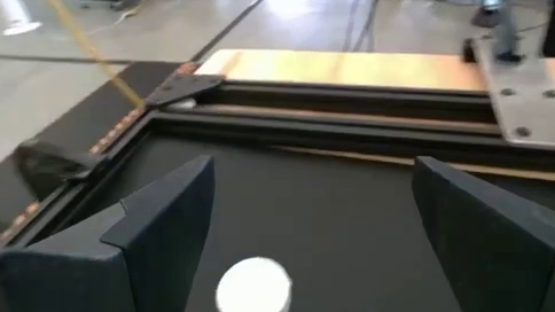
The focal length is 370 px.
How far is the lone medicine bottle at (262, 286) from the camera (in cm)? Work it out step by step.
Real span ≈ 2.6 cm
Edges: (217, 286), (291, 286)
Apparent span = 291 − 217 = 74 px
Distance from the camera = focal length × real span / apparent span = 370 × 2.6 / 74 = 13.0 cm
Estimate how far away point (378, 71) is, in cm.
35.2
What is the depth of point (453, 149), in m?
0.251
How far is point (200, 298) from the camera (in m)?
0.191
